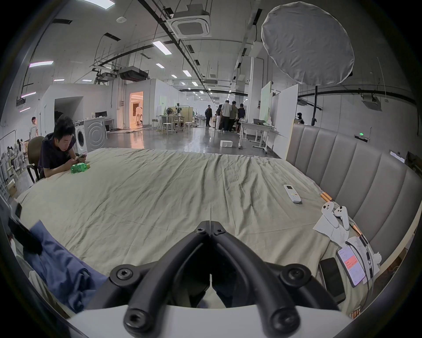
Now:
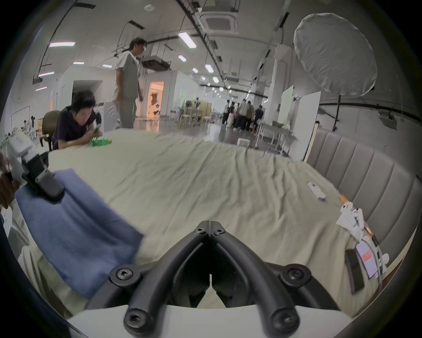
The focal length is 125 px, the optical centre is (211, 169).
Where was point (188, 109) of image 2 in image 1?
[169, 116]
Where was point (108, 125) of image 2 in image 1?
[91, 143]
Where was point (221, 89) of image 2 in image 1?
[201, 92]
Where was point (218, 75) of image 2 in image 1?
[196, 78]
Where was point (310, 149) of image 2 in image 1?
[288, 146]
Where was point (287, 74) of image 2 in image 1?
[264, 70]
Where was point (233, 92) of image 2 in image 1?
[214, 93]
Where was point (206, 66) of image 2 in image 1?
[184, 71]
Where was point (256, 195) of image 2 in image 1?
[217, 210]
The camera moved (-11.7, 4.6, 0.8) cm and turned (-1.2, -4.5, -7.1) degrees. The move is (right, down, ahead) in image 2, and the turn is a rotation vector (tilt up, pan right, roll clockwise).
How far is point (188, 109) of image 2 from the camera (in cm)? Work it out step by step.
Same point in image 1: (169, 116)
Lens distortion: too large to triangulate
Estimated depth ≈ 572.3 cm
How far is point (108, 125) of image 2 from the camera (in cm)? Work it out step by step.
Same point in image 1: (91, 143)
Lens distortion: too large to triangulate
Estimated depth ≈ 188.9 cm
